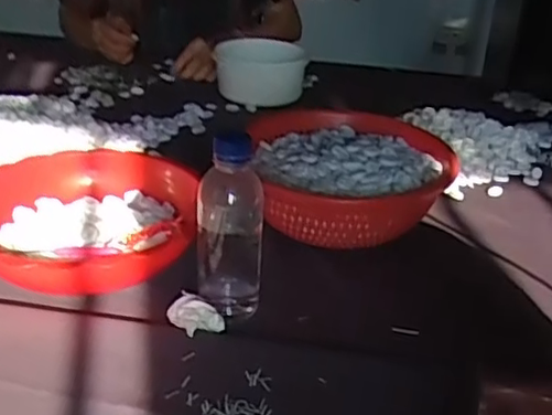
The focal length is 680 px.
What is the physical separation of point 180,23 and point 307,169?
82.7 cm

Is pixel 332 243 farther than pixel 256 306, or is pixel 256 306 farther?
pixel 332 243

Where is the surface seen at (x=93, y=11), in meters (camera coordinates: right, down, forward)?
(-0.375, -0.402, 1.509)

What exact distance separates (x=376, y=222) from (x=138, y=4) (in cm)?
94.8

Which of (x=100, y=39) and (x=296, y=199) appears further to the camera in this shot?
(x=100, y=39)

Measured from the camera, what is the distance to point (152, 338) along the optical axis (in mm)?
586

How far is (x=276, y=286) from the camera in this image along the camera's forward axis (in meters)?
0.675

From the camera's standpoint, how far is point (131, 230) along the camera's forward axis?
0.730 meters

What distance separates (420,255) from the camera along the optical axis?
0.752 meters

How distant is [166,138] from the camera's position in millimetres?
1032

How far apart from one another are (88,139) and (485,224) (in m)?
0.530

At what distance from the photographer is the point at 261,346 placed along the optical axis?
59.4 cm

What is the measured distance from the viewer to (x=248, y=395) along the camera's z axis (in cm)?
53.4

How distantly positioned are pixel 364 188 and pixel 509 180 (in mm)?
344

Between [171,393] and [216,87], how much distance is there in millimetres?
766

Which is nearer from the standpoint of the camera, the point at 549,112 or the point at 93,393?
the point at 93,393

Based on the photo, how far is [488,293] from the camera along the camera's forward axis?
0.693m

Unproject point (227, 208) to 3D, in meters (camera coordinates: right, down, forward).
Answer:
(-0.041, 0.001, 0.604)

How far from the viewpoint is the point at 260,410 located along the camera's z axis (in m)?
0.521

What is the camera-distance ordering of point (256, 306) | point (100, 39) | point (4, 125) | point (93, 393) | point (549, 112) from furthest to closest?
point (100, 39) → point (549, 112) → point (4, 125) → point (256, 306) → point (93, 393)

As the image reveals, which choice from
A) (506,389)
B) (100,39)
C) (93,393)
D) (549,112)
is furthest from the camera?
(100,39)

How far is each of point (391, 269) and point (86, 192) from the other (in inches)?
13.54

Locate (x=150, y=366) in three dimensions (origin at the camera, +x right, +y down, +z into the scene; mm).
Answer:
(-101, 129, 555)
